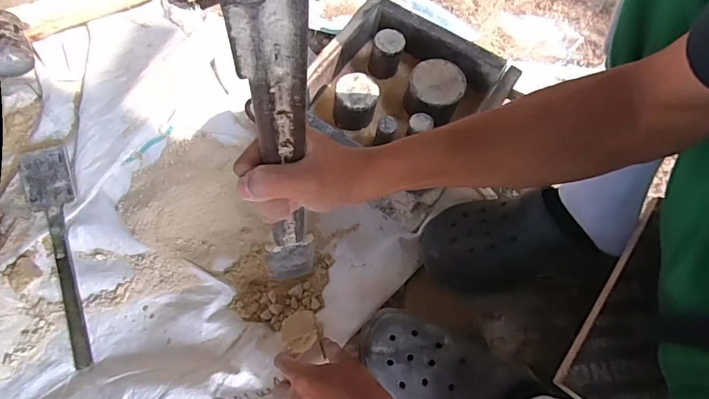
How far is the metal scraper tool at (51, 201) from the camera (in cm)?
59.4
